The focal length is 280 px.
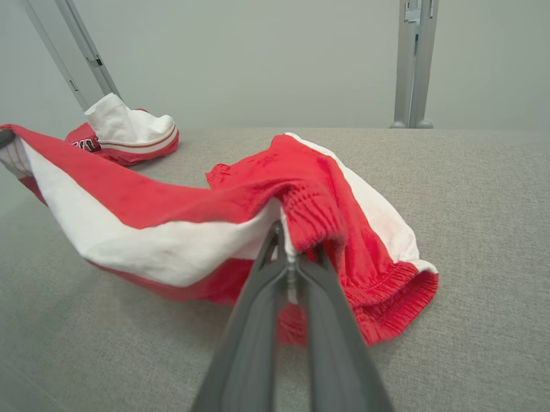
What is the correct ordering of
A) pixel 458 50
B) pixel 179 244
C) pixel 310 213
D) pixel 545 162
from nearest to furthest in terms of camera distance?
pixel 310 213, pixel 179 244, pixel 545 162, pixel 458 50

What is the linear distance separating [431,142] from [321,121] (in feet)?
1.50

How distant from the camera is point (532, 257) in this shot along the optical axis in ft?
0.71

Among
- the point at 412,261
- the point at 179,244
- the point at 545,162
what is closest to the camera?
the point at 179,244

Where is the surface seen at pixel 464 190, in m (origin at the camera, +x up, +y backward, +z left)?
(0.016, -0.289, -0.198)

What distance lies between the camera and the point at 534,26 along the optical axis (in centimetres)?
51.0

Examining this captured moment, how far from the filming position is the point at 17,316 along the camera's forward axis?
0.30 metres

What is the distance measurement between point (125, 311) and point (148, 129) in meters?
0.30

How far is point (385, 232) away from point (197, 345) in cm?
18.1

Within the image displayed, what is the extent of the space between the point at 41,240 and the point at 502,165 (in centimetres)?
59.4

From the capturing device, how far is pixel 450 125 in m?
0.69

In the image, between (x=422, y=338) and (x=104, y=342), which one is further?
(x=104, y=342)

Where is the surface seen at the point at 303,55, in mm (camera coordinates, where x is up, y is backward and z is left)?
(383, -710, -72)

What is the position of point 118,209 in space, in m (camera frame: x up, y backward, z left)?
(-0.002, -0.173, 0.095)

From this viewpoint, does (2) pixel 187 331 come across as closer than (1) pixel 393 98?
Yes

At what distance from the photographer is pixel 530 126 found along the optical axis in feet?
2.00

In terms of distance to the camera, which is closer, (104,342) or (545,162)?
(104,342)

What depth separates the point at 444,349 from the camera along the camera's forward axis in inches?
7.26

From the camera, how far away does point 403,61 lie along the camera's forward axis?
0.64 metres

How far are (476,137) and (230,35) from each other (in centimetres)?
65.3

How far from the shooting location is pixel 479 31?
551mm

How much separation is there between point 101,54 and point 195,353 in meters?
1.10

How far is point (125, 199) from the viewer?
180 mm
